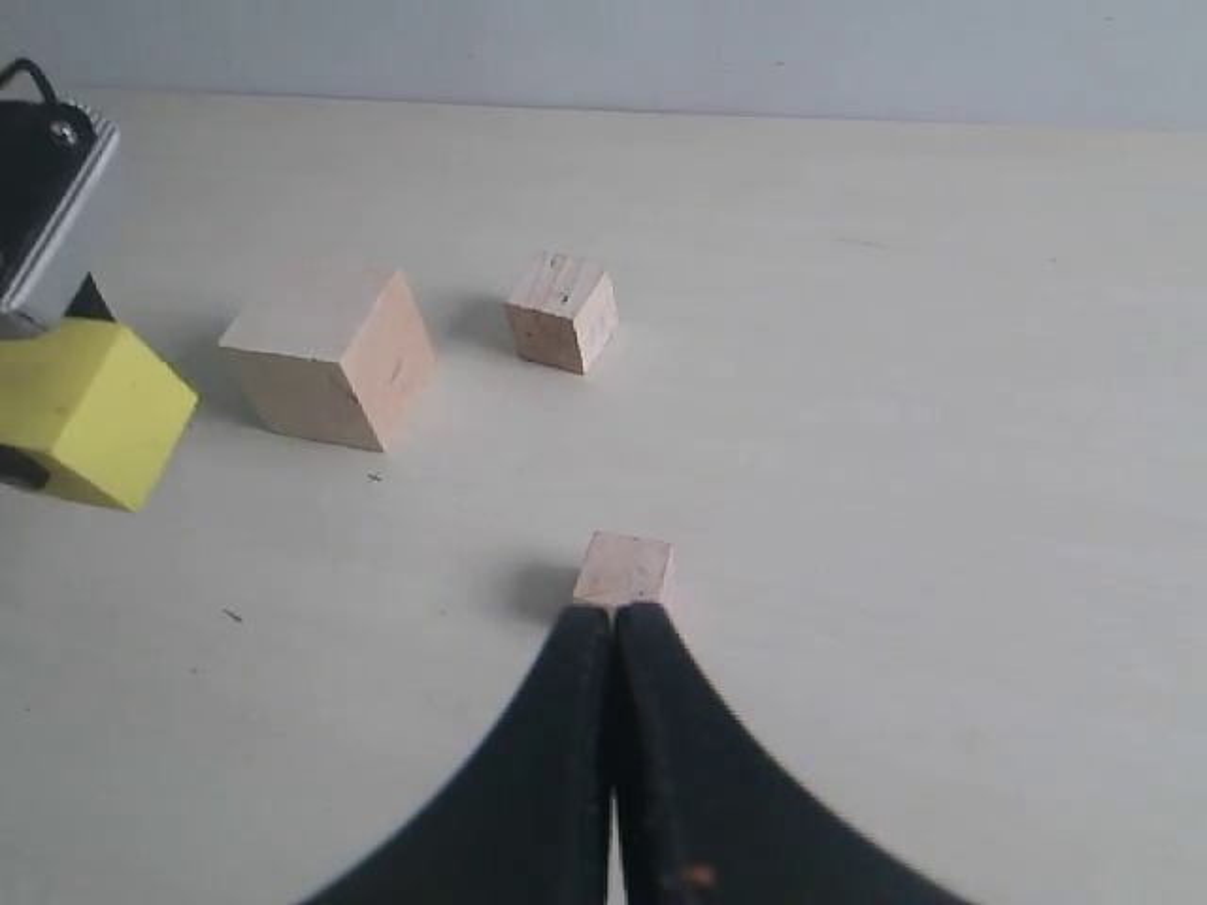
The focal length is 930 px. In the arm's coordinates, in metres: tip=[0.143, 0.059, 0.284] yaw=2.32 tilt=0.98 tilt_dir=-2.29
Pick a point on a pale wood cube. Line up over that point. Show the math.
Pale wood cube: at (332, 357)
Spot straight below the gripper: below the image
Error right in the image ≈ -0.178 m
Error up in the image ≈ 0.270 m
Image right, in the arm's axes = (cos(yaw), sin(yaw)) = (cos(2.32), sin(2.32)) = (-0.681, 0.732)
Image up, in the arm's axes = (-sin(yaw), cos(yaw)) = (-0.732, -0.681)
Move = error right × image right + error up × image up = -0.178 × (-0.681, 0.732) + 0.270 × (-0.732, -0.681) = (-0.076, -0.314) m
New position = tip + move = (0.143, 0.059) + (-0.076, -0.314) = (0.067, -0.255) m
Length of the move = √((-0.076)² + (-0.314)²) = 0.323 m
Already lined up (within 0.02 m)? 0.323 ≥ 0.02, so no
